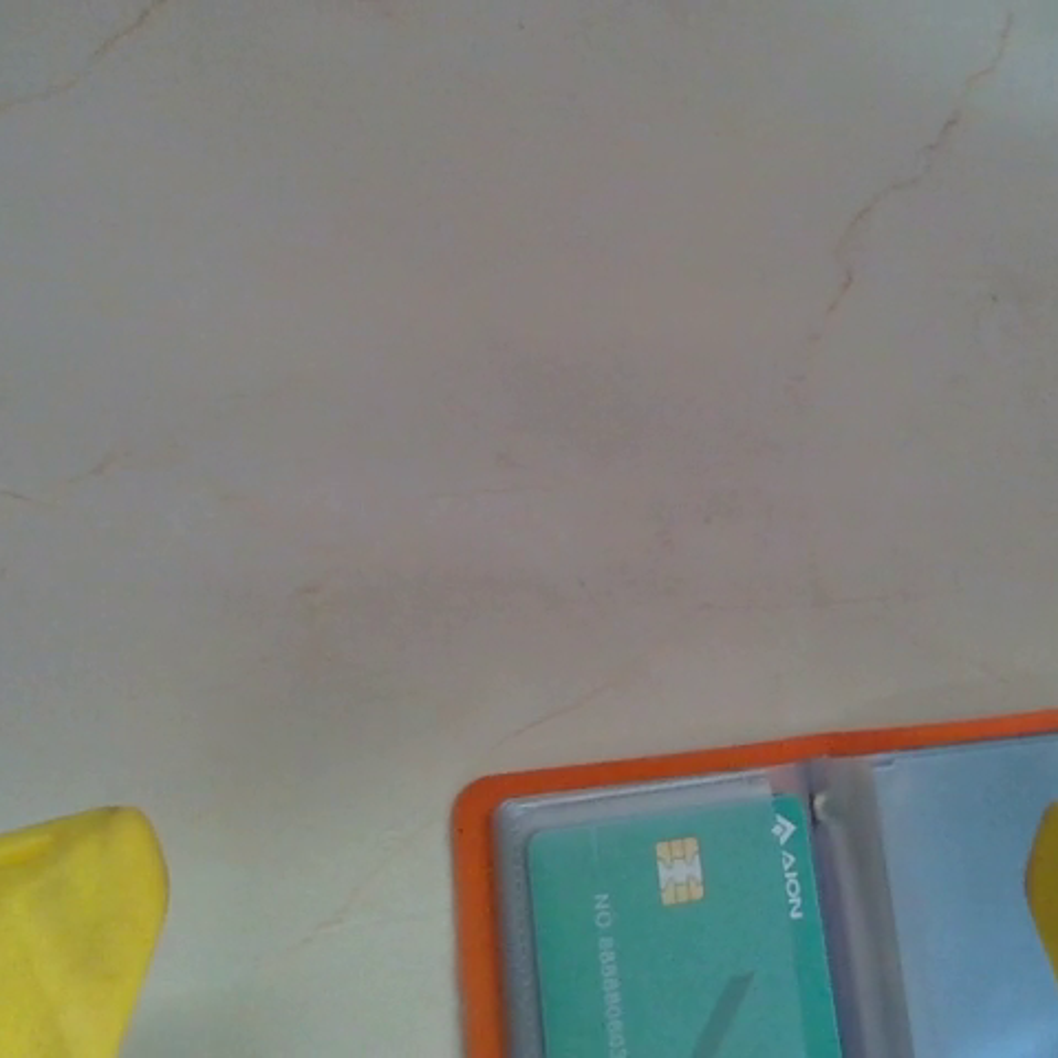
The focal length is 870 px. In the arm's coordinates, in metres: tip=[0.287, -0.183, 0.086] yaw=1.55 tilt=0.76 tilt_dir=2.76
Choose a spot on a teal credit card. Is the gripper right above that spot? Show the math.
Teal credit card: pixel (677, 924)
Where the gripper would land: (473, 811)
Offset right in the image ~ 0.034 m
Offset up in the image ~ -0.019 m
Image right, in the arm's axes = (cos(yaw), sin(yaw)) = (cos(1.55), sin(1.55)) = (0.021, 1.000)
Image up, in the arm's axes = (-sin(yaw), cos(yaw)) = (-1.000, 0.021)
Move = offset right * image right + offset up * image up = 0.034 * (0.021, 1.000) + (-0.019) * (-1.000, 0.021) = (0.020, 0.034) m
New position = tip + move = (0.287, -0.183) + (0.020, 0.034) = (0.307, -0.149) m
Distance to move = sqrt(0.020**2 + 0.034**2) = 0.039 m
Lined up (within 0.02 m)? 0.039 >= 0.02, so no
